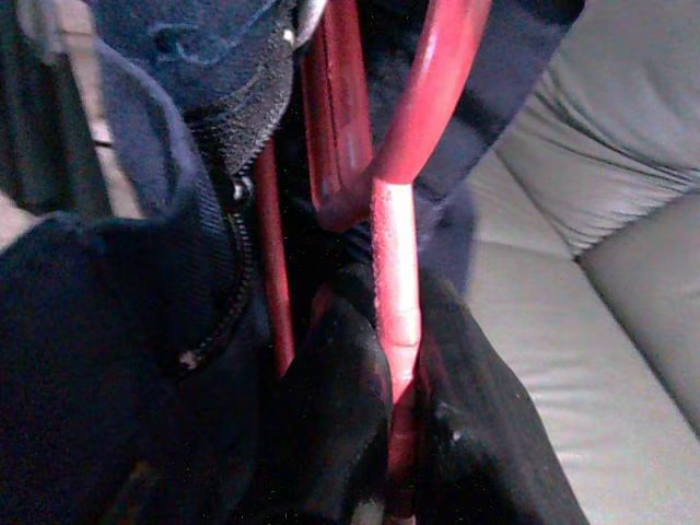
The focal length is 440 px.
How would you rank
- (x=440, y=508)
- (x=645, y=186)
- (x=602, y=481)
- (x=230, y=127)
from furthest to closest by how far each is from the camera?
(x=645, y=186) → (x=602, y=481) → (x=230, y=127) → (x=440, y=508)

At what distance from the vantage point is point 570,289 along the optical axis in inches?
28.13

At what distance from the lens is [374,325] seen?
0.070 metres

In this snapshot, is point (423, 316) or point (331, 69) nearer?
point (423, 316)

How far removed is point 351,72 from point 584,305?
70.9cm

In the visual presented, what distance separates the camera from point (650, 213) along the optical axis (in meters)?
0.756

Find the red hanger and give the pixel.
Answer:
(396, 252)

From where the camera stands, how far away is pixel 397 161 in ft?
0.205

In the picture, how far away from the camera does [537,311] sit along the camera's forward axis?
2.102 ft

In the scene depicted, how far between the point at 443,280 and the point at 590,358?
61.3 centimetres

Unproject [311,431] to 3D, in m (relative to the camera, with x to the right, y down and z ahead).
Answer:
(-0.005, 0.022, 0.056)

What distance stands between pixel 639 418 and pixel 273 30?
0.637 metres

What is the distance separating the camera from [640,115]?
2.476ft

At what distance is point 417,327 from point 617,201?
2.817 feet

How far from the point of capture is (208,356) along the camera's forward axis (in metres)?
0.084

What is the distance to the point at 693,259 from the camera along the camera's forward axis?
655 mm

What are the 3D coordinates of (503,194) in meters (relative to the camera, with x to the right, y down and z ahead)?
(0.298, -0.123, 0.858)
